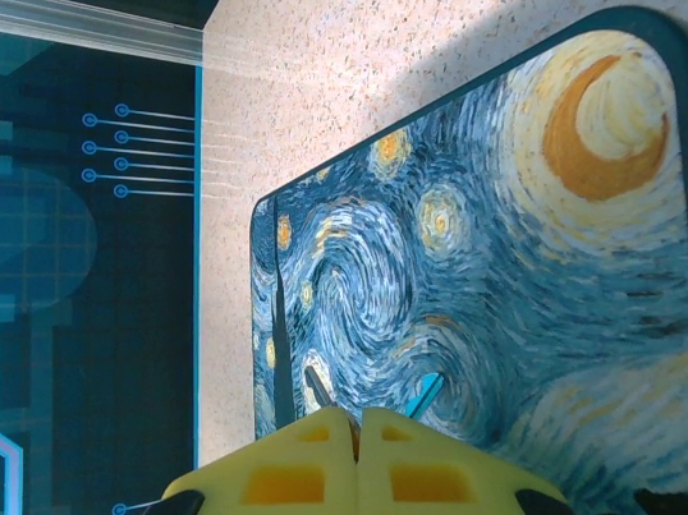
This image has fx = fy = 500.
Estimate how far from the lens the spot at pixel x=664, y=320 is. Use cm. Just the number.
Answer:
7
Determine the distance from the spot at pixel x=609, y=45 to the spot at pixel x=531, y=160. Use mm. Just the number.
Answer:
21
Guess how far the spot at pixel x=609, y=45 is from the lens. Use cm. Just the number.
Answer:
8
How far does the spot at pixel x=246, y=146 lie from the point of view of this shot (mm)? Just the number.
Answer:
471
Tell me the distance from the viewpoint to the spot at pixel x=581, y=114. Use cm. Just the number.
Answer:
8
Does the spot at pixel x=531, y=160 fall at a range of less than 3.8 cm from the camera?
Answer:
No
